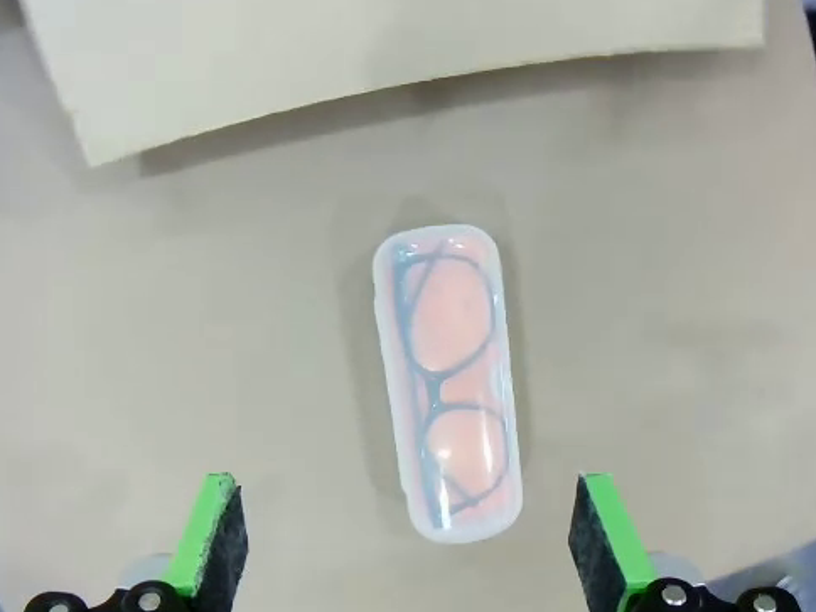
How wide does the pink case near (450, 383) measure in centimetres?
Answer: Somewhere near 6cm.
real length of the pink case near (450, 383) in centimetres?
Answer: My estimate is 17cm.
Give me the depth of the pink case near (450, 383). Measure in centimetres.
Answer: The camera is 31cm from the pink case near (450, 383).
